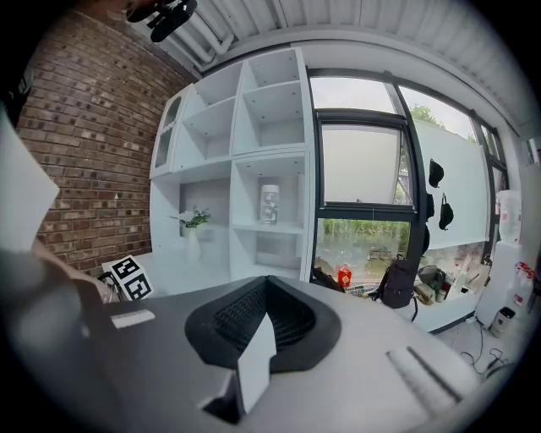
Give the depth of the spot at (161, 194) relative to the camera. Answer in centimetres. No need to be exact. Approximately 74 centimetres.
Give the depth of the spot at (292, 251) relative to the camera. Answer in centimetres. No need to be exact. Approximately 72 centimetres.
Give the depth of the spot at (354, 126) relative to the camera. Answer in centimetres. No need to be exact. Approximately 87 centimetres.
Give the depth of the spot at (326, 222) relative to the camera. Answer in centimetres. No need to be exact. Approximately 107 centimetres.
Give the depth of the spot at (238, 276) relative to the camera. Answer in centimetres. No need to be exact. Approximately 49 centimetres.
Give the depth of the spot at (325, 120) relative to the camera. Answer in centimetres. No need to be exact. Approximately 90 centimetres.
